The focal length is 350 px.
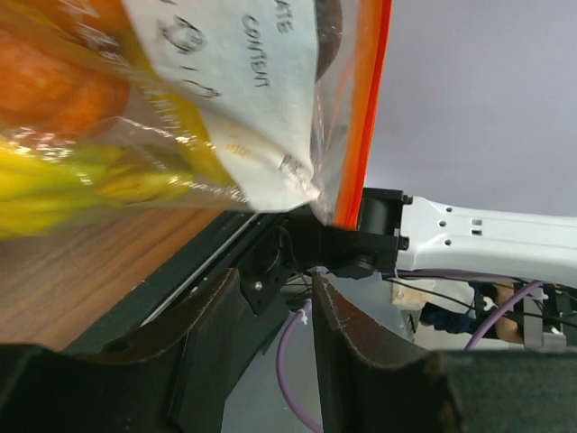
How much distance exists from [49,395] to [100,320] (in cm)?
24.5

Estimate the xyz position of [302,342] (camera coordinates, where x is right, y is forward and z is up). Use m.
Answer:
(0.011, 0.468, -0.164)

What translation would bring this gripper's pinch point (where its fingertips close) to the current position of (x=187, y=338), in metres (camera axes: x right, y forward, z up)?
(-0.016, -0.070, -0.002)

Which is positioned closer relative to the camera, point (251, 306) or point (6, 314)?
point (6, 314)

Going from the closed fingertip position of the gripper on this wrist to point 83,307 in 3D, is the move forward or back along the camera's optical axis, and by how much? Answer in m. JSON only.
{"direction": "forward", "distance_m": 0.091}

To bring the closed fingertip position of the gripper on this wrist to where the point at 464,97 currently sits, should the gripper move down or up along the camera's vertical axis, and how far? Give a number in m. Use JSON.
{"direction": "up", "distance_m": 0.210}

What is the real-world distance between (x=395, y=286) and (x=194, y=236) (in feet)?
1.868

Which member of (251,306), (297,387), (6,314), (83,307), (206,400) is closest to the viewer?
(206,400)

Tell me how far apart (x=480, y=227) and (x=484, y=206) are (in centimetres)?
33.9

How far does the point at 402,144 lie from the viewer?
24.17 inches

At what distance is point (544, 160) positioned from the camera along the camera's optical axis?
0.538 meters

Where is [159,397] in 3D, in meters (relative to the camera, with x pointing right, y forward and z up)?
(-0.022, 0.058, -0.030)

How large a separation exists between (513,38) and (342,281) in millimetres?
426

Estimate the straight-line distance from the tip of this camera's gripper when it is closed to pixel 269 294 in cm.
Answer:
25.8

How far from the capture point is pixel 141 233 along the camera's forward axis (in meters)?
0.279

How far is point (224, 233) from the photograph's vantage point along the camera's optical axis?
356 mm

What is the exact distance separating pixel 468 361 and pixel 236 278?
112 mm

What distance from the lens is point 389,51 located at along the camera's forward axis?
1.783 feet

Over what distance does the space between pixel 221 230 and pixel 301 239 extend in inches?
3.71

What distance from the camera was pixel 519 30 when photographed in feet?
1.520

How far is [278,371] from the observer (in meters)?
0.400

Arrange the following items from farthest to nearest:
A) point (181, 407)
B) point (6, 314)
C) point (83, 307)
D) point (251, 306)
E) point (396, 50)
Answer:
point (396, 50)
point (251, 306)
point (83, 307)
point (6, 314)
point (181, 407)

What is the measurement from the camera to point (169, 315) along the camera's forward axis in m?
0.094

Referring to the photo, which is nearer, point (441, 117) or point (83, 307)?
point (83, 307)

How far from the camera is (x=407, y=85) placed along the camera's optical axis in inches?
22.01

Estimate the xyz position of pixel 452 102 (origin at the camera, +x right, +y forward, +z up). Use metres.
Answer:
(0.246, 0.545, 0.183)

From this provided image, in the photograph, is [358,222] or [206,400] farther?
[358,222]
